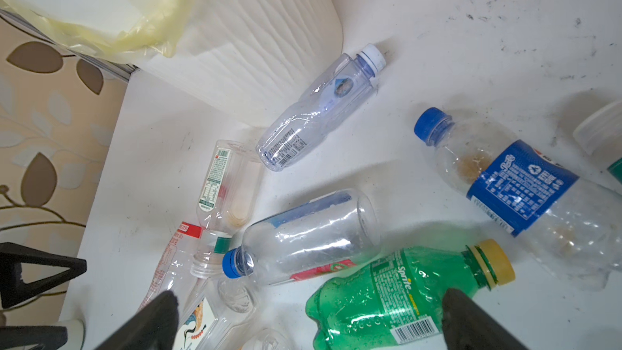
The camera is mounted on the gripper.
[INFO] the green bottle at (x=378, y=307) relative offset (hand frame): 54 mm to the right; 100 mm down; 72 mm forward
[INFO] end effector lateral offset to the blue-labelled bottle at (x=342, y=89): 37 mm to the right
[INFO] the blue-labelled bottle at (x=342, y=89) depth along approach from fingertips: 240 mm
